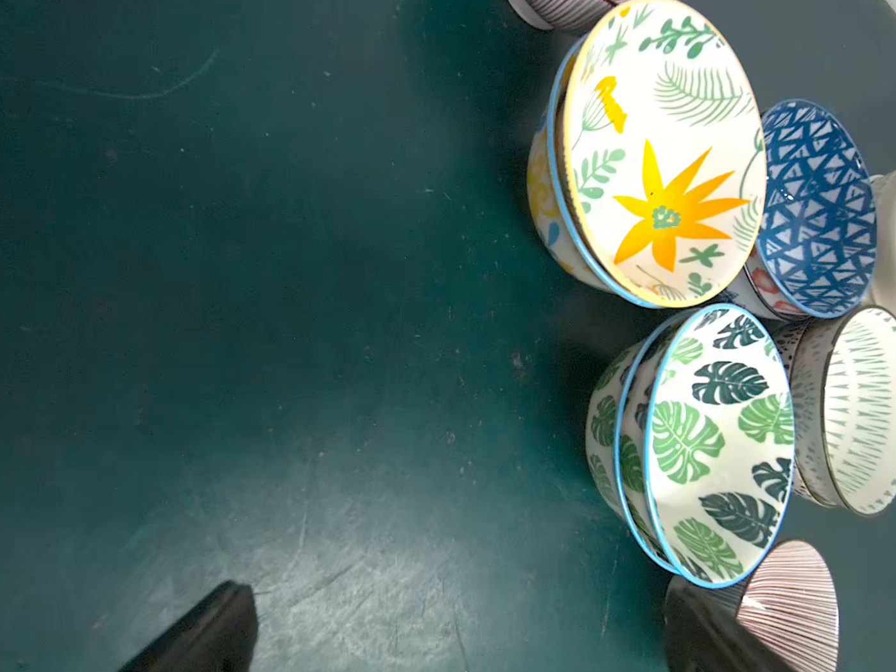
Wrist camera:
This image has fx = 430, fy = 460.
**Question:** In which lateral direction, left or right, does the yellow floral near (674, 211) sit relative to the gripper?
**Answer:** right

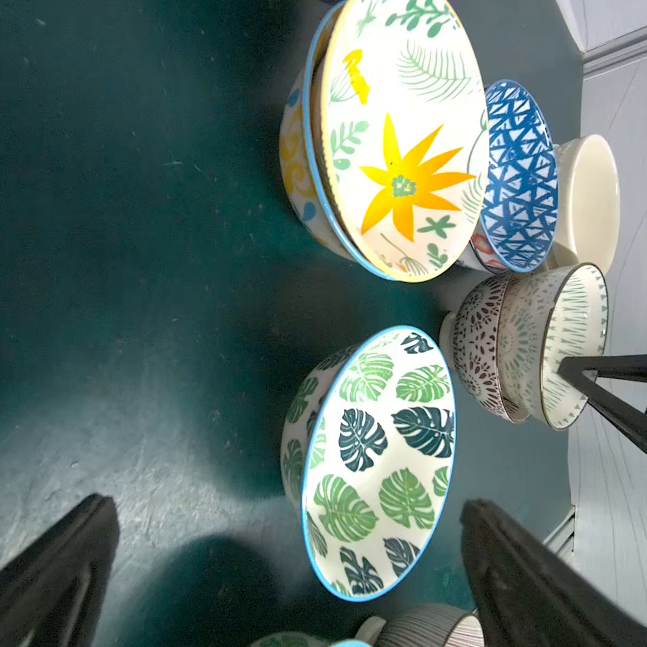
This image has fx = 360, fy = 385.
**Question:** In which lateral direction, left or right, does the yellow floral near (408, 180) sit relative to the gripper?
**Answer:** right

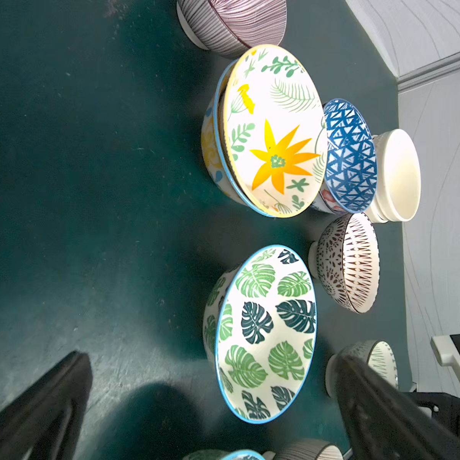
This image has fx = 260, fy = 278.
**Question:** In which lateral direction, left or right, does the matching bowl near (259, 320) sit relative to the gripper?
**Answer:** right

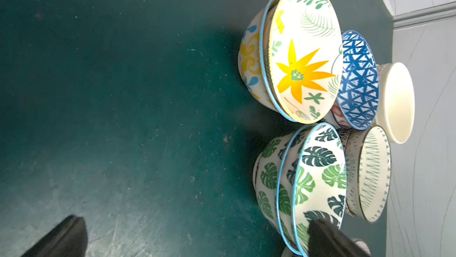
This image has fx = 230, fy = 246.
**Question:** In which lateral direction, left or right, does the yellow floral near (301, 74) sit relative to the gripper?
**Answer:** right

